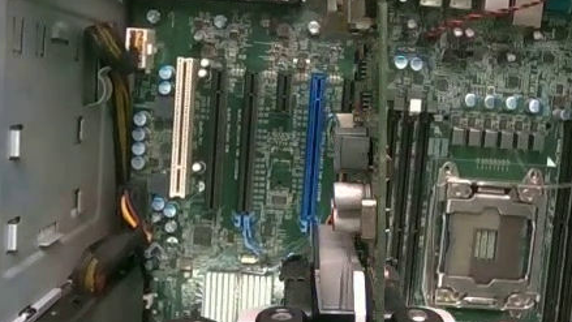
A grasp on the CPU socket @ [485, 250] requires a jaw opening of about 7.4 centimetres.
